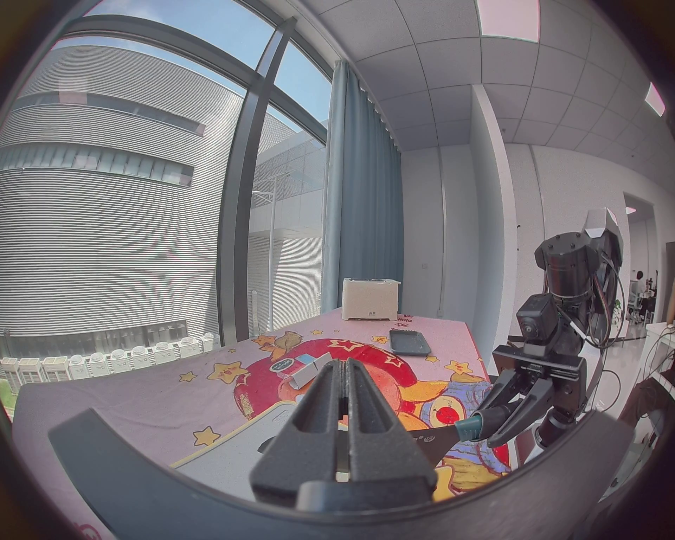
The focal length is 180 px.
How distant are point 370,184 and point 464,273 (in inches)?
85.58

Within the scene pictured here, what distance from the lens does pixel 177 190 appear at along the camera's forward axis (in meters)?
0.573

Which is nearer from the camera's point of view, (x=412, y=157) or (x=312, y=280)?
(x=312, y=280)

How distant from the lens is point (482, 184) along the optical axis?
1.973 metres

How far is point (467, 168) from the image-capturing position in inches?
96.17

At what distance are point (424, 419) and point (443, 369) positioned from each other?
0.176 m

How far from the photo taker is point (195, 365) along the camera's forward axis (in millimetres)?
303

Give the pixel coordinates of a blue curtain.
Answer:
(363, 210)

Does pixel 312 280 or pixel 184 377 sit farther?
pixel 312 280

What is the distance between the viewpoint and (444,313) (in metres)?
2.808

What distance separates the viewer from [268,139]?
915mm

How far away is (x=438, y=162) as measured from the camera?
8.784 ft

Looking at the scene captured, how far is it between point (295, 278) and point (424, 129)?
2972mm

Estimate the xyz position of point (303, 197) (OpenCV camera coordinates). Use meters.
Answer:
(-0.225, -0.503, 1.222)

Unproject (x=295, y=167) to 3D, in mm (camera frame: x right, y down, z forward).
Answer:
(-274, -689, 1124)

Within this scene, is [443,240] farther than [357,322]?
Yes

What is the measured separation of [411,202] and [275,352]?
3.275 meters

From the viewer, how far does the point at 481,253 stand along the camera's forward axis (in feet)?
7.472
